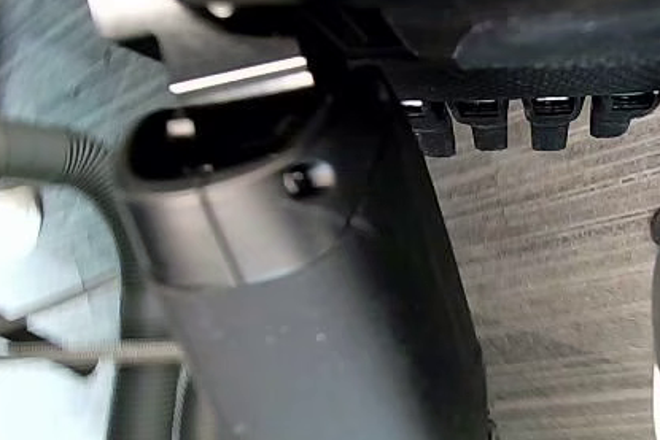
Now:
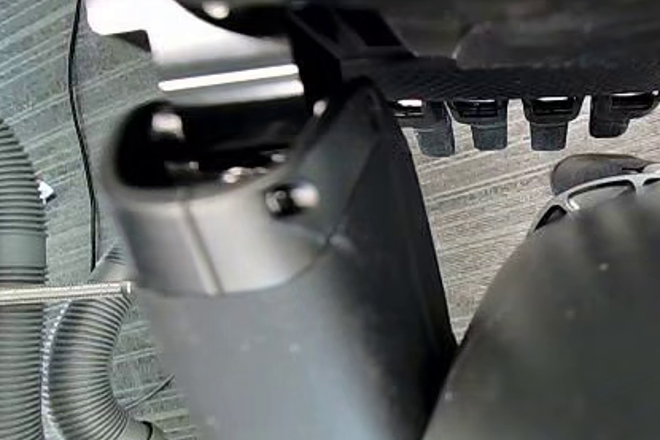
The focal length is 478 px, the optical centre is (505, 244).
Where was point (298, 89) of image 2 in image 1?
moved
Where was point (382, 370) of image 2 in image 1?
on the gripper
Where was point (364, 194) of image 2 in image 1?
on the gripper
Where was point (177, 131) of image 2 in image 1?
on the gripper
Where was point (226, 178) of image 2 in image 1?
on the gripper
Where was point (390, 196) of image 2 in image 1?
on the gripper
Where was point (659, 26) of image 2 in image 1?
on the gripper
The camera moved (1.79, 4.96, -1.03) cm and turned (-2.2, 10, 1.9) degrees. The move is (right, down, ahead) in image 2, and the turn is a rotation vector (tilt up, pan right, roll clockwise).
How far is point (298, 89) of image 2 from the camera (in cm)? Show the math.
Same point in image 1: it moved, so can't triangulate
Depth by eye: about 5.4 cm
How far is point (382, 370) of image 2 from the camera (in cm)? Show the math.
Same point in image 1: it moves with the camera, so can't triangulate
Depth by eye: about 6.0 cm
